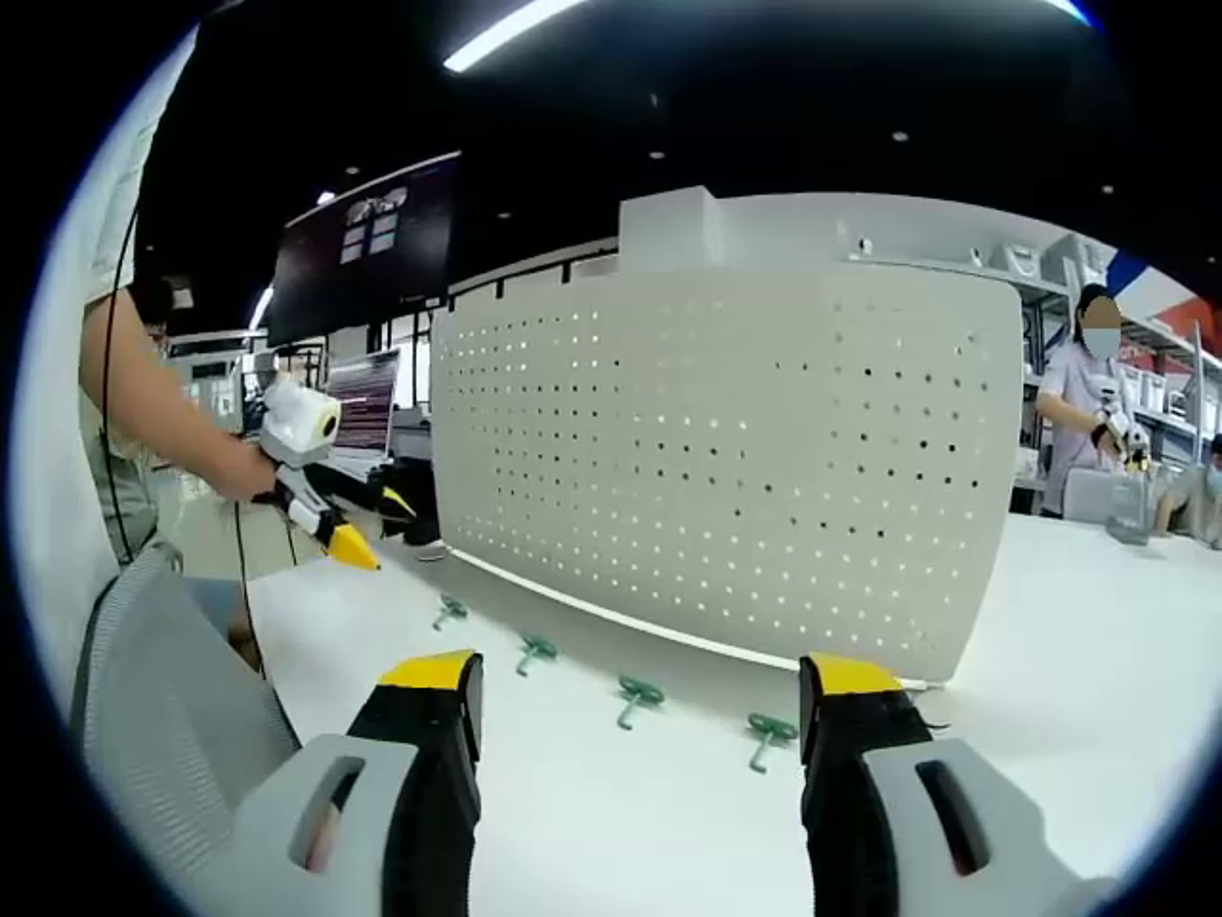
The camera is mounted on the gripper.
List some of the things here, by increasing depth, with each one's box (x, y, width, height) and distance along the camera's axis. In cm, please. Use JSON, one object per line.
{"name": "green hook", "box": [748, 713, 50, 61], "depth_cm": 25.9}
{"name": "green hook", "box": [617, 676, 47, 54], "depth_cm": 31.2}
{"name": "white pegboard", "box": [433, 264, 589, 416], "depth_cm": 32.4}
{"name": "green hook", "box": [516, 634, 43, 42], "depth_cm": 37.2}
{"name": "black monitor", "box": [267, 153, 191, 193], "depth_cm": 62.0}

